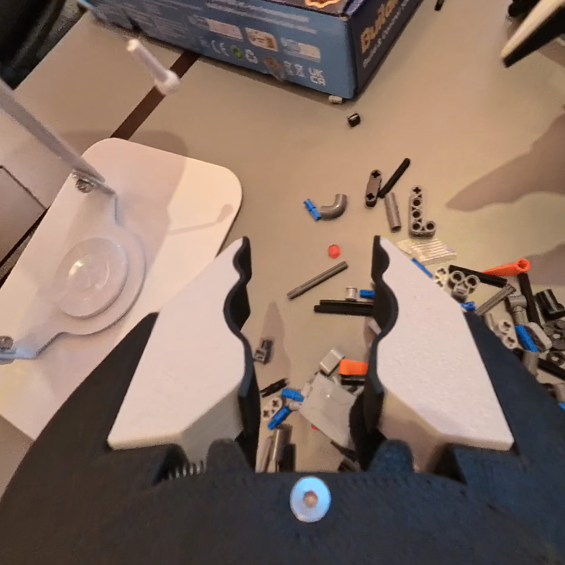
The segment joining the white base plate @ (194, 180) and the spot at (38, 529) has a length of 0.236m.
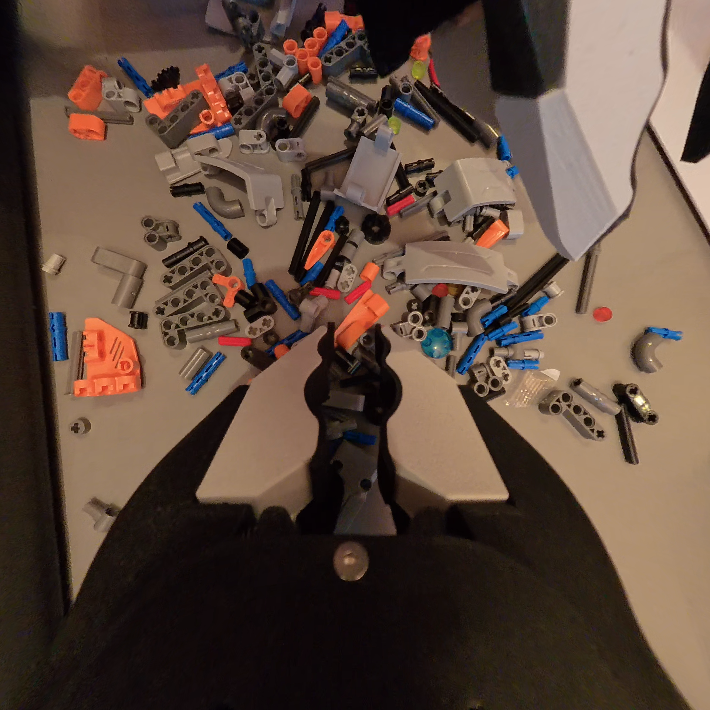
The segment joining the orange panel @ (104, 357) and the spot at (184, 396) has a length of 0.043m.
